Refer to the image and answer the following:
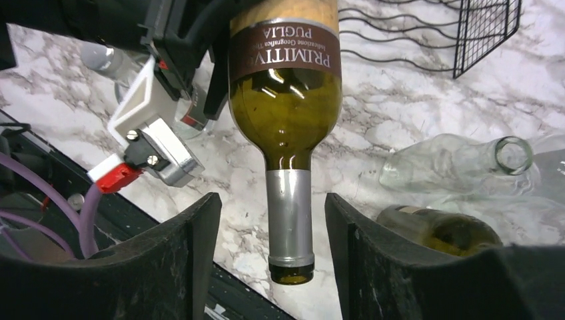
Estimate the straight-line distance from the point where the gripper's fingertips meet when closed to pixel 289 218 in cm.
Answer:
2.4

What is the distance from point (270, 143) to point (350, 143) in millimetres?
331

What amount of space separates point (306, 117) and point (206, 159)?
35.6 centimetres

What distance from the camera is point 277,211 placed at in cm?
16.9

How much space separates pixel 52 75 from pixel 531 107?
32.52 inches

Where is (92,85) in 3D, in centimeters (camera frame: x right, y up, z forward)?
(-34.1, 13.7, 51.1)

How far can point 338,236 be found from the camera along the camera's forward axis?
0.363ft

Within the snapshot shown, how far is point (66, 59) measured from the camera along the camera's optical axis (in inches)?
20.41

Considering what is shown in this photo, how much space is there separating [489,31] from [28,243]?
854mm

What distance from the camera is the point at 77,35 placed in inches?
7.13

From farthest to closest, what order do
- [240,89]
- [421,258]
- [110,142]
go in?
[110,142] → [240,89] → [421,258]

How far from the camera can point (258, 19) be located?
0.508ft

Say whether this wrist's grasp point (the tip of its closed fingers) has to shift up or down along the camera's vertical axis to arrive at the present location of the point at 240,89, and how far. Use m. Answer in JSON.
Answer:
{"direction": "up", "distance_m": 0.060}

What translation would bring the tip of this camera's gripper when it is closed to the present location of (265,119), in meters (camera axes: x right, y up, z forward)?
(-0.005, 0.043, 0.012)

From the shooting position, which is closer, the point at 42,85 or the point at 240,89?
the point at 240,89

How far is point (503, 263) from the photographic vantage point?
0.109ft

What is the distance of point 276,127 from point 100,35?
12.6 centimetres

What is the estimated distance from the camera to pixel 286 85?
15.6 centimetres

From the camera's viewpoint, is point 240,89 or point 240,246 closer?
point 240,89

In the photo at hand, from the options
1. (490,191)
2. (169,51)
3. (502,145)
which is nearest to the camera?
(169,51)

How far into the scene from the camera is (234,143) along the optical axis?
0.487m

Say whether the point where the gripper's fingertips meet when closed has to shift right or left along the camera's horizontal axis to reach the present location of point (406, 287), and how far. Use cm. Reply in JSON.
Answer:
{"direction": "right", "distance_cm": 2.7}

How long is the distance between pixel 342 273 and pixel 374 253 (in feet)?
0.132

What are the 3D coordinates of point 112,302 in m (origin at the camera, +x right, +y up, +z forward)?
(-0.034, -0.028, 0.057)

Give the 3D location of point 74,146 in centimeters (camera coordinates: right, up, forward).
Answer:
(-36.8, 2.7, 50.2)

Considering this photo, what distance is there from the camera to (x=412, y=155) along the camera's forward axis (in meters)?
0.464
